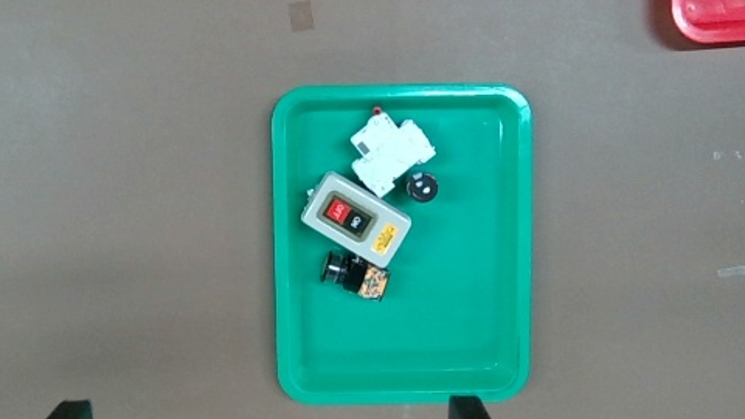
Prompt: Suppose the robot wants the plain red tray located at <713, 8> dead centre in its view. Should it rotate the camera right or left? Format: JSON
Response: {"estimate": "right"}

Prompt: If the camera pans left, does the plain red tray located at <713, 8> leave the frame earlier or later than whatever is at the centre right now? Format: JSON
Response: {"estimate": "earlier"}

